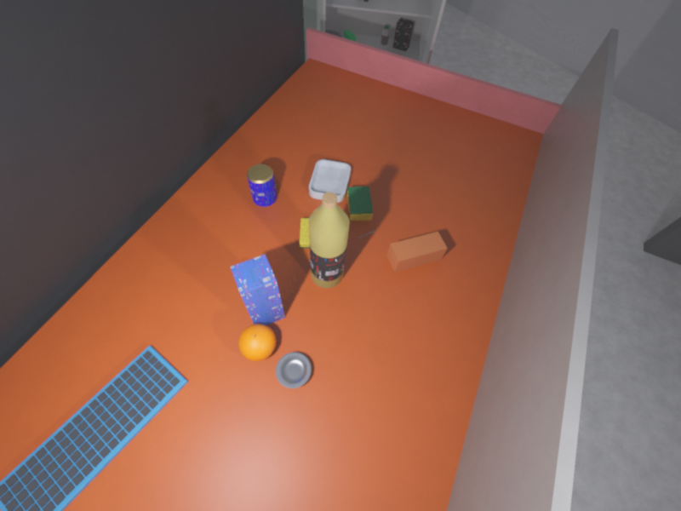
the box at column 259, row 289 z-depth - 71 centimeters.
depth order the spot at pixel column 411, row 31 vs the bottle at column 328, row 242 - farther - The spot at pixel column 411, row 31.
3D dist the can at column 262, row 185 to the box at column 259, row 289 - 38 centimeters.
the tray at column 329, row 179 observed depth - 113 centimeters.
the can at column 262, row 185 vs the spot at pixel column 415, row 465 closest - The spot at pixel column 415, row 465.
